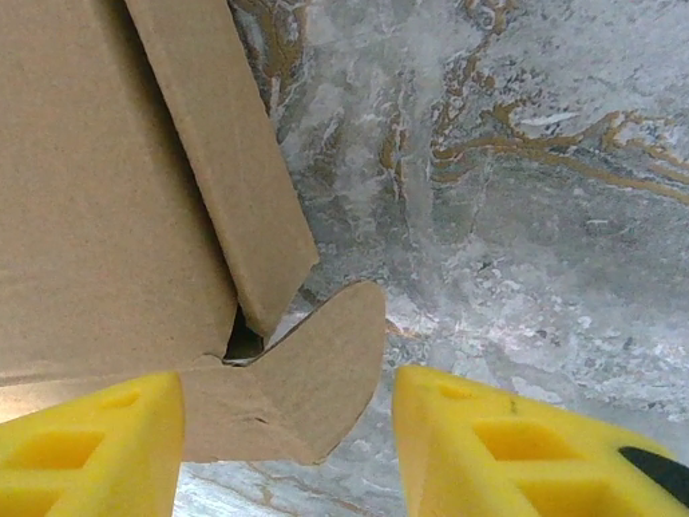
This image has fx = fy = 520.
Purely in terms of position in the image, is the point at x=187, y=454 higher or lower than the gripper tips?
Lower

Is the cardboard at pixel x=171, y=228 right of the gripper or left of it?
Left

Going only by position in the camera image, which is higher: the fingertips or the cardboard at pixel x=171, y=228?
The cardboard at pixel x=171, y=228

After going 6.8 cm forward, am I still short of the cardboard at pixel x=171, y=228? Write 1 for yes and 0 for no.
0

